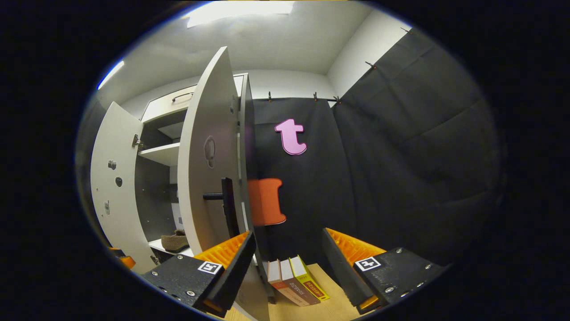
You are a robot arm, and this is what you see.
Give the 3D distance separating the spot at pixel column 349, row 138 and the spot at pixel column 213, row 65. Looks like 82.8 cm.
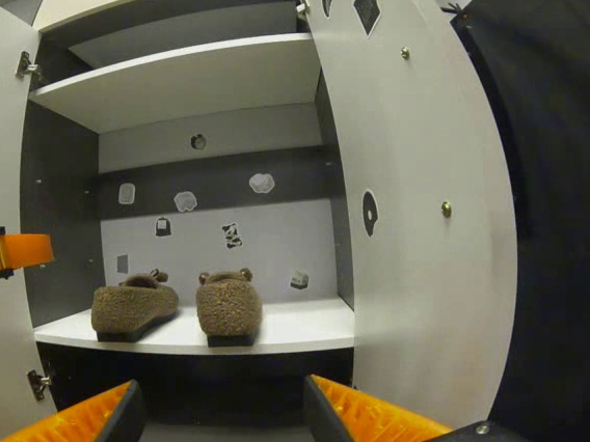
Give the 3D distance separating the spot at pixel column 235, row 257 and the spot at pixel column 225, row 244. Looks like 3.7 cm.
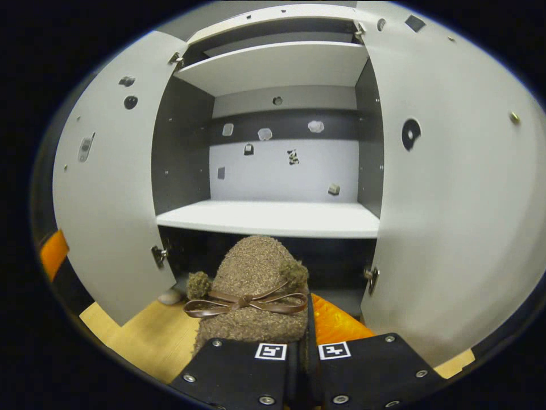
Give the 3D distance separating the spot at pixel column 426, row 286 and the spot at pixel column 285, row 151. Looks like 53.6 cm.
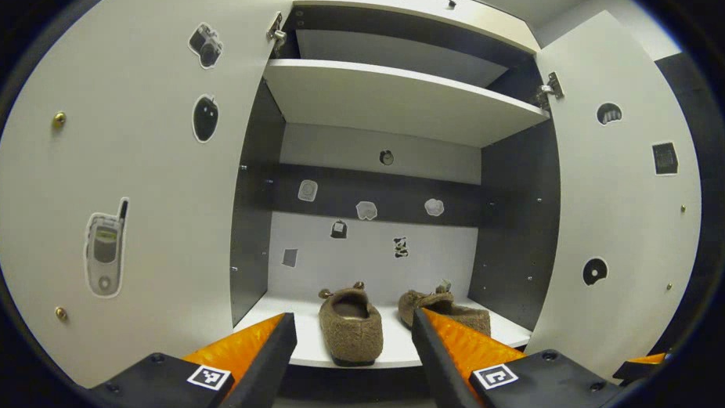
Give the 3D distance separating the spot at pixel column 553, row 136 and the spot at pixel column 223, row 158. Looks like 50.9 cm.
